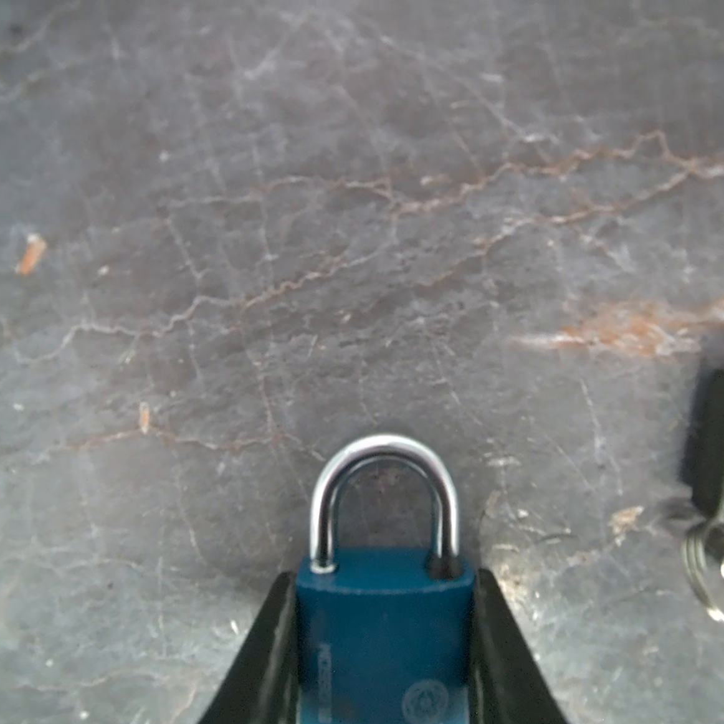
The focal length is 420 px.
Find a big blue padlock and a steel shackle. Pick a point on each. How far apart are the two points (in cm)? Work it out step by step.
Big blue padlock: pixel (384, 600), depth ≈ 7.8 cm
Steel shackle: pixel (384, 447), depth ≈ 9.1 cm
Gap across the image ≈ 2.4 cm
Depth gap = 9.1 − 7.8 = 1.3 cm
Distance = √(gap across the image² + depth gap²) = √(2.4² + 1.3²) = 2.7 cm
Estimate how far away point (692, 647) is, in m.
0.100
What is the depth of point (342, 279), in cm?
8.8
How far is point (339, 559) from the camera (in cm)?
8.9
